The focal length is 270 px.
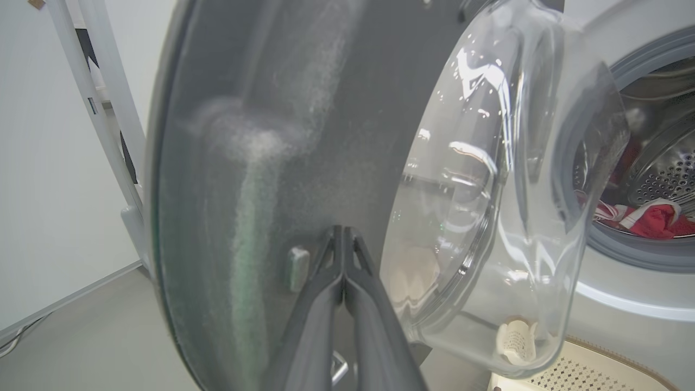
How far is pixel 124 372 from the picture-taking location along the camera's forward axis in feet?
1.55

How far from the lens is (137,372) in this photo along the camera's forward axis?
0.47 m

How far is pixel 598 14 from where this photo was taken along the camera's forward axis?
0.27m

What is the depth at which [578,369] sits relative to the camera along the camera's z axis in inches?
16.23

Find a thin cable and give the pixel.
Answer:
(16, 340)

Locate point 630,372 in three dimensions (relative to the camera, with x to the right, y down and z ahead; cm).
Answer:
(43.3, 27.3, 37.0)

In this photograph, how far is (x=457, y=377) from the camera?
1.598 feet

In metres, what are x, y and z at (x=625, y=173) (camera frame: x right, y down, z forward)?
(0.419, -0.030, 0.377)

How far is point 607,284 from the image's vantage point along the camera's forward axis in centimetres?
38.6

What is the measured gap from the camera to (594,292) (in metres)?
0.39

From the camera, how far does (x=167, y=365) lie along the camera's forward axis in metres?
0.49
